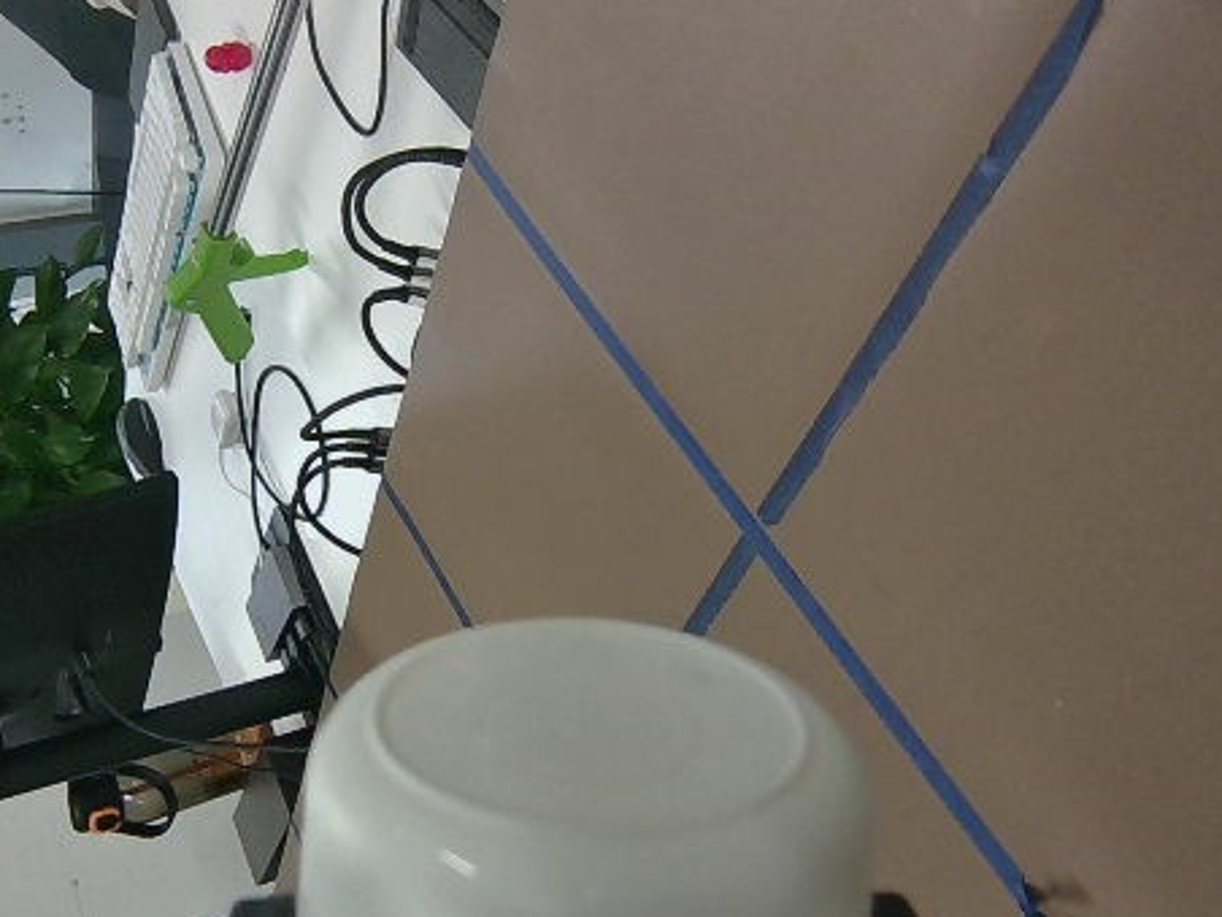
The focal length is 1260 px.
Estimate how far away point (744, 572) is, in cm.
48.7
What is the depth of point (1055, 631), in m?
0.37
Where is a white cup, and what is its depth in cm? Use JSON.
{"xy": [585, 850], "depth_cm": 10.6}
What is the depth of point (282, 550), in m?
1.14
